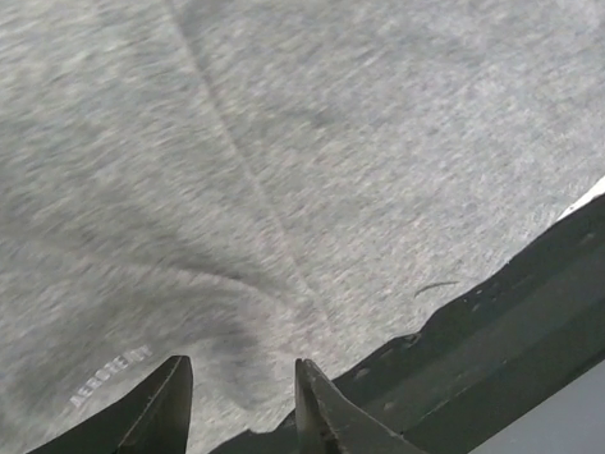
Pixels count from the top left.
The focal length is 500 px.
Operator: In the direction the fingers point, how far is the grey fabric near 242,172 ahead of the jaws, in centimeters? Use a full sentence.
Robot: Along where the gripper points, the separation between its tips and the grey fabric near 242,172 is 5.9 cm.
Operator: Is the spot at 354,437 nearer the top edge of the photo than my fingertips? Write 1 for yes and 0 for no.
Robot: 0.
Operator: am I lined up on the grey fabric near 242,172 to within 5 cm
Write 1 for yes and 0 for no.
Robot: 1
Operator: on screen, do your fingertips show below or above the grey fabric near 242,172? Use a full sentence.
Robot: In the shot, the fingertips are below the grey fabric near 242,172.
